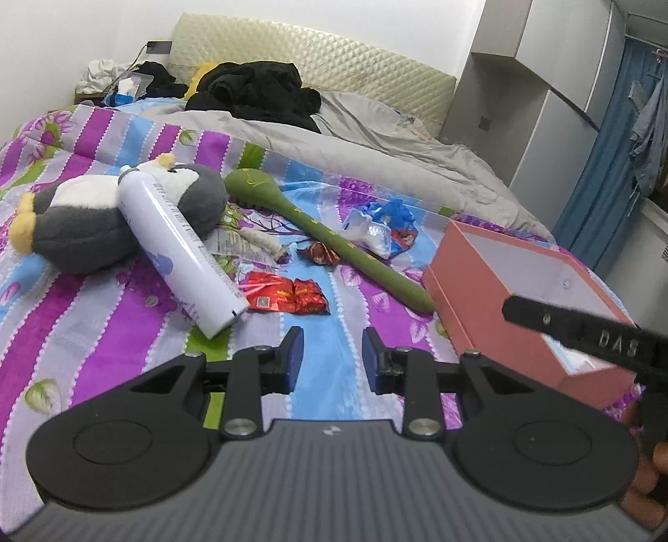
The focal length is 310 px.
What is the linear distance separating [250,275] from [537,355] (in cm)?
36.2

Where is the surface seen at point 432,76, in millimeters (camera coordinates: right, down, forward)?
(681, -1275, 1797)

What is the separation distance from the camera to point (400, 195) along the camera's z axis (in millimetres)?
725

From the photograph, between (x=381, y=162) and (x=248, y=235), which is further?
(x=381, y=162)

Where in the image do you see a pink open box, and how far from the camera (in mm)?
(493,292), 356 mm

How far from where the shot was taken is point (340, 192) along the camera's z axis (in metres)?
0.66

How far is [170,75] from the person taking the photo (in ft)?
4.74

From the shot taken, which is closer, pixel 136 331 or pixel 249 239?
pixel 136 331

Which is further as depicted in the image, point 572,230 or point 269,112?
point 572,230

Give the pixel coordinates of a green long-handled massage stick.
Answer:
(329, 237)

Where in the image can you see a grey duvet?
[375,141]

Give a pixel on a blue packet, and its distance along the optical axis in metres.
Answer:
[384,227], 0.554 metres

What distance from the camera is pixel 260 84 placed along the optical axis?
0.93m

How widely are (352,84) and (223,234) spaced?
174.1cm

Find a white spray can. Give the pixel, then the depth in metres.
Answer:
[180, 249], 0.309 metres

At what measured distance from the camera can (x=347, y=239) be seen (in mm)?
555

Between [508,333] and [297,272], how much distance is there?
0.30 meters

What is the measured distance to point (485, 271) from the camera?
1.238ft

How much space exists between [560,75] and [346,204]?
1998 mm

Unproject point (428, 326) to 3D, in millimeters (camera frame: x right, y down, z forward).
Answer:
(139, 96, 438)

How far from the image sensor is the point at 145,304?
0.33 metres

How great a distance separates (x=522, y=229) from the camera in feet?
2.84
